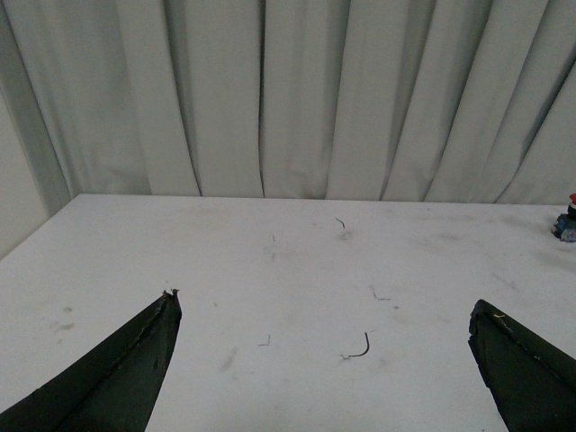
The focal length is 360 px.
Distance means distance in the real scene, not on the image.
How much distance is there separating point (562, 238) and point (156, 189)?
2.390 ft

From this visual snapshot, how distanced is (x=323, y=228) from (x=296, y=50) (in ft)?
0.933

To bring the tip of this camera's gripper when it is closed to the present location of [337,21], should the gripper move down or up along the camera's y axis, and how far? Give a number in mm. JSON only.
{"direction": "up", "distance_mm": 311}

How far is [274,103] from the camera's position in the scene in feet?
1.905

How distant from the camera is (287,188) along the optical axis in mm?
691

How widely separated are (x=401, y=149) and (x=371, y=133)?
67 mm

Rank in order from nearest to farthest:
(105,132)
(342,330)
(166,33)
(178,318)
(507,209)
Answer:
(178,318) < (342,330) < (166,33) < (105,132) < (507,209)

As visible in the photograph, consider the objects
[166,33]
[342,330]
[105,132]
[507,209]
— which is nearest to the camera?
[342,330]

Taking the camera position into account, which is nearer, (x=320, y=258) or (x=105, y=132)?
(x=320, y=258)

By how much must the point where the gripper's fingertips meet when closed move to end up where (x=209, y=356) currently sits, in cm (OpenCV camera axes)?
(-9.5, 12.6, 28.6)

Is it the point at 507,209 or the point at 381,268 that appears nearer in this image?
the point at 381,268

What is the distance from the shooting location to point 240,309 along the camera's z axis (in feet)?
1.477

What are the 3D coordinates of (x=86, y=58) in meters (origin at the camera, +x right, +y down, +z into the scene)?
(-0.312, -0.252, 0.549)

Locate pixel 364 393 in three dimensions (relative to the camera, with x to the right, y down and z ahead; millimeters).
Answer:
(75, 172, 356)

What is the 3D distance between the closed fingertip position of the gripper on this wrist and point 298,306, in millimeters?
366

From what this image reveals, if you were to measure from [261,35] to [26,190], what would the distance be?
0.449 m

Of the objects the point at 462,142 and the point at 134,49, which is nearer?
the point at 134,49

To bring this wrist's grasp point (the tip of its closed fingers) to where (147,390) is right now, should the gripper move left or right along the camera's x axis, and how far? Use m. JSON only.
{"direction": "left", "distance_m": 0.042}

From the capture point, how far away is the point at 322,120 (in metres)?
0.601

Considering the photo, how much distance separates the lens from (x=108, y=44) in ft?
1.771

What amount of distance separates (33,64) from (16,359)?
0.442 meters

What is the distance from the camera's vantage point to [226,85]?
1.847 feet

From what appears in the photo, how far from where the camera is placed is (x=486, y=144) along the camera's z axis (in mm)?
608

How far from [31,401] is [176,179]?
649 mm

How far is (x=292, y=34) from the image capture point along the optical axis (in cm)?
52.1

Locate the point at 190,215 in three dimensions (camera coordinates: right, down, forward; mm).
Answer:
(-177, -10, 647)

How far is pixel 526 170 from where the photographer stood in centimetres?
65.5
